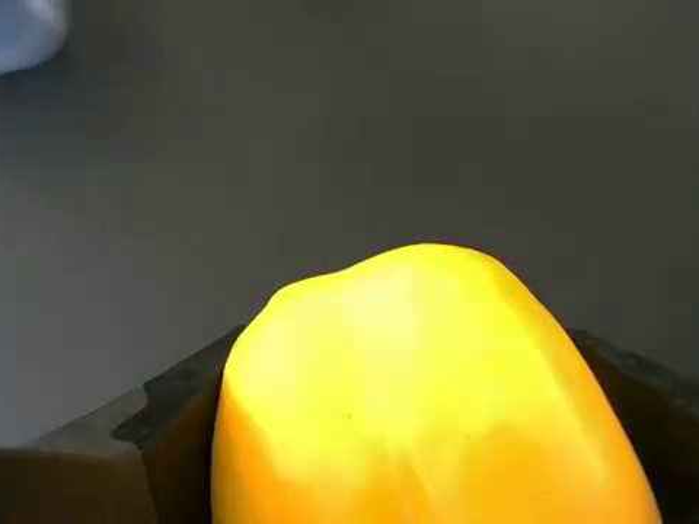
Could you estimate how far the surface at column 388, row 446 is from the camera?
2.5 inches.

2 inches: is the yellow pepper at column 427, row 386 farther than that from the camera?
Yep.

Looking at this photo, what's the depth of the surface at column 86, row 342?
7.7 inches.

How much extra distance from the camera does the surface at column 233, row 258 have compared with the surface at column 310, row 444?
5.0 inches.

